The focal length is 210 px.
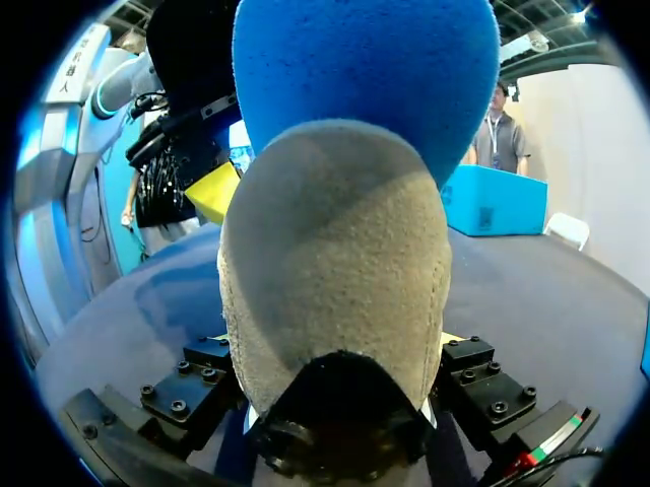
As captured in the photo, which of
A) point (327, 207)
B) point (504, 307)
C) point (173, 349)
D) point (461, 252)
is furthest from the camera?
point (461, 252)

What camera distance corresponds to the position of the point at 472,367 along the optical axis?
0.209 ft

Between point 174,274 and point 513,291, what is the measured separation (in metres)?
0.438

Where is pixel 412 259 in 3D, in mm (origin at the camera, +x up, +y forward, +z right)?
(-3, 56, 20)

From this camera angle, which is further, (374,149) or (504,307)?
(504,307)

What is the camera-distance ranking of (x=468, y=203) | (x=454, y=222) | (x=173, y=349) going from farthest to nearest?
(x=454, y=222) → (x=468, y=203) → (x=173, y=349)

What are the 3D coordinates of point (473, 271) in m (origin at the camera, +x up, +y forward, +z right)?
(-0.028, 0.233, 0.171)

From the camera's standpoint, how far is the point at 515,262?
0.812 feet

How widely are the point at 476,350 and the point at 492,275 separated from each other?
0.201 meters

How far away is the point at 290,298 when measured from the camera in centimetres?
5.3

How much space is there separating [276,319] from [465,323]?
0.525ft

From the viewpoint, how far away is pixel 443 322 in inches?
6.09

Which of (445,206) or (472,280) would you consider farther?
(445,206)

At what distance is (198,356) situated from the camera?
66 mm

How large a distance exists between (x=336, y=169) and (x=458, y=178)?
437mm

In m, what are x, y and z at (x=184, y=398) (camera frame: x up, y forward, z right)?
(-0.047, 0.041, -0.049)

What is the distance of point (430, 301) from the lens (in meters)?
0.057

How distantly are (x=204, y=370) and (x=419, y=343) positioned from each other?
77 millimetres

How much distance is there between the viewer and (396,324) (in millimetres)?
54

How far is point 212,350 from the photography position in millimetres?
70

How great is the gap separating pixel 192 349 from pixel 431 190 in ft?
0.355

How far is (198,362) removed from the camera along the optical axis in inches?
2.56

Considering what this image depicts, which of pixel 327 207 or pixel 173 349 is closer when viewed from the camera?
pixel 327 207
